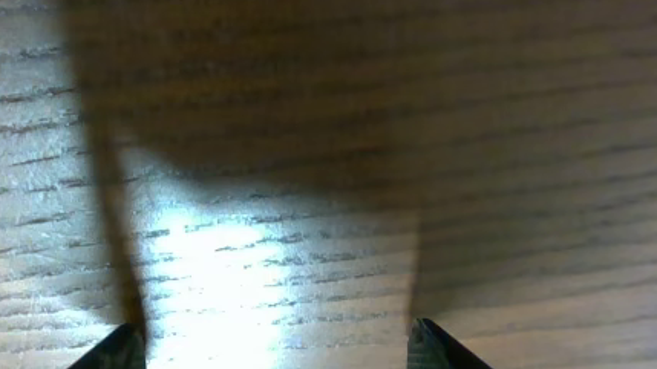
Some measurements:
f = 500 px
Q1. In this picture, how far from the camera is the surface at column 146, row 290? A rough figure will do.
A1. Looks like 3in.

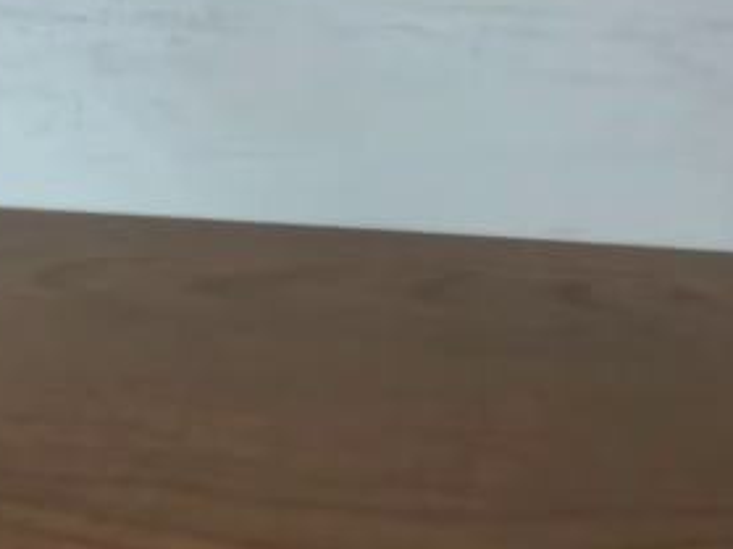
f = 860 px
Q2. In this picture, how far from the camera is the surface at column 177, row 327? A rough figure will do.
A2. Looks like 19in.

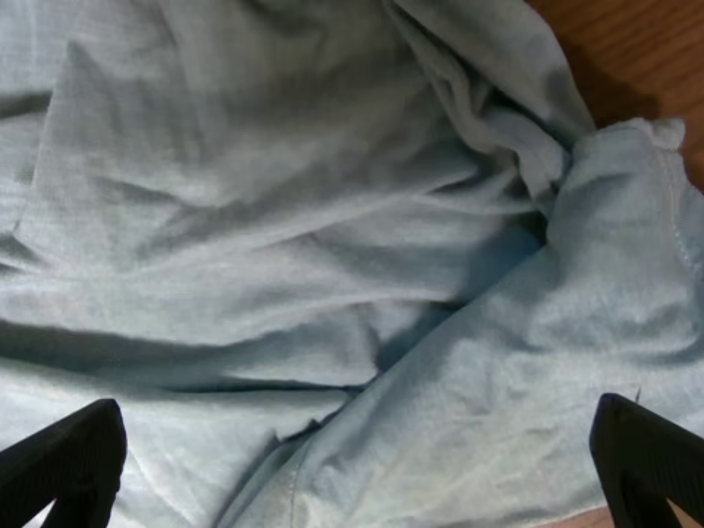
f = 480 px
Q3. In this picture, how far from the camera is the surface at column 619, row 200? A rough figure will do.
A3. Looks like 6in.

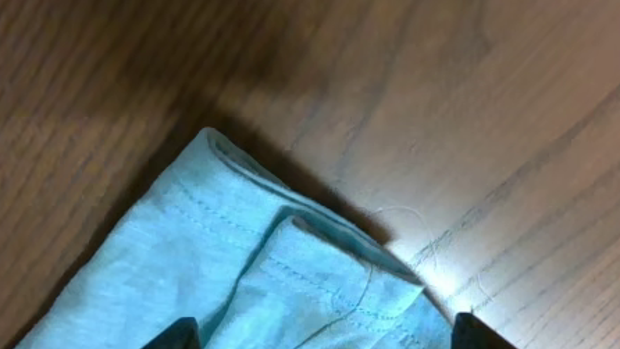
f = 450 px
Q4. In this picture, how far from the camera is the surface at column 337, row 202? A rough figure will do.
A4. Looks like 6in.

